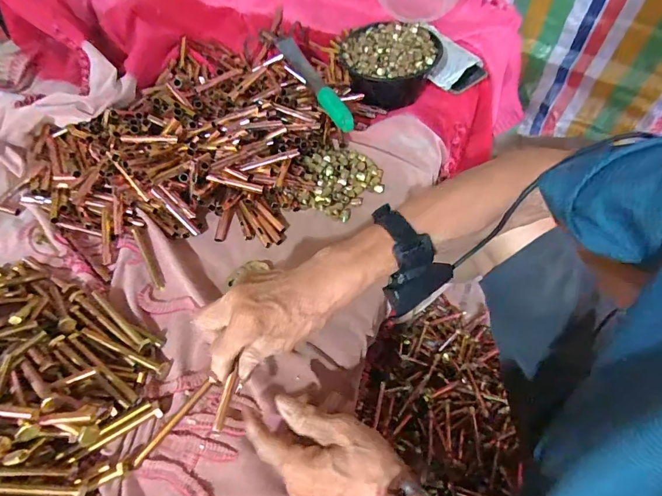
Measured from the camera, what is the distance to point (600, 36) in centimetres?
77.7

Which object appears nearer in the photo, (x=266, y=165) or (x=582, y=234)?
(x=582, y=234)

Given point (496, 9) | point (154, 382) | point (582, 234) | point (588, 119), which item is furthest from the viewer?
point (588, 119)

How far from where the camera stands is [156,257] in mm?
509

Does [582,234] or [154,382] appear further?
[154,382]

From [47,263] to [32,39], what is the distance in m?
0.598

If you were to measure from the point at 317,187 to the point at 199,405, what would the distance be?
31.6cm

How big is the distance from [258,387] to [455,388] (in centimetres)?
47.6

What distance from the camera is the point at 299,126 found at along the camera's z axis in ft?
1.944

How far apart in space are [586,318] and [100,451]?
0.542m

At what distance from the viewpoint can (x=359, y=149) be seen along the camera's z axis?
609mm

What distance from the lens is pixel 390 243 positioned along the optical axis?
359 millimetres

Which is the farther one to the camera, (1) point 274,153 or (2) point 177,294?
(1) point 274,153

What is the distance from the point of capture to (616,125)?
866 millimetres

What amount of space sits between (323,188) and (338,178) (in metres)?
0.027

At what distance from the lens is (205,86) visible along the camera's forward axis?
58.7 cm

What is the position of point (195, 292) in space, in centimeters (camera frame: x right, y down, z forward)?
(-16.1, 5.3, 46.1)

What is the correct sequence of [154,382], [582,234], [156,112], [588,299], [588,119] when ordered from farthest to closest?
[588,119]
[156,112]
[588,299]
[154,382]
[582,234]

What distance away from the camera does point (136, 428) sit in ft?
1.271

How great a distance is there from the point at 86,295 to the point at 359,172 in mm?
387

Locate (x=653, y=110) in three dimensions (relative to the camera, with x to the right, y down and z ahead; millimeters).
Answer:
(648, -276, 776)

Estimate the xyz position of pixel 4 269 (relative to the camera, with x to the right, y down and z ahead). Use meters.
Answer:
(-0.422, 0.028, 0.498)

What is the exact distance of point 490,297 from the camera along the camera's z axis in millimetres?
537
